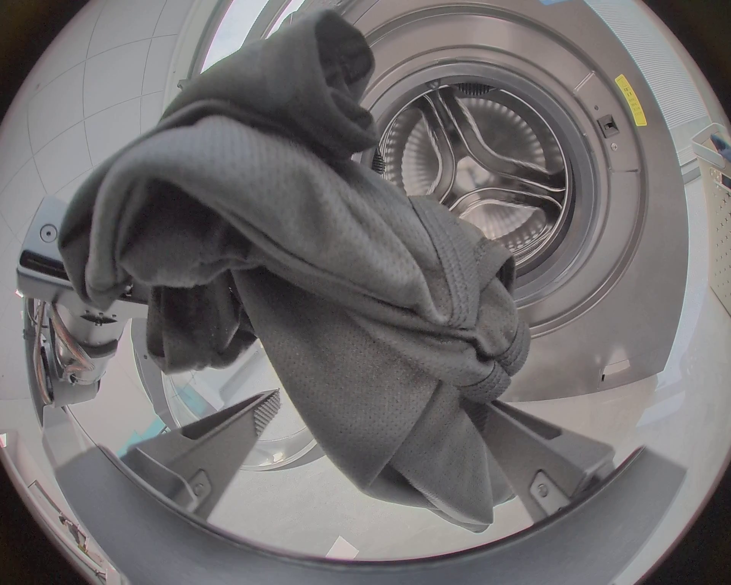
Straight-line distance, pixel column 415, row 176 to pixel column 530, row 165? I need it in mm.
281 mm.
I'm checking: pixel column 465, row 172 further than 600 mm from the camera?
No.
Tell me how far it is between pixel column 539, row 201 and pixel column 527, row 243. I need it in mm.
107 mm.
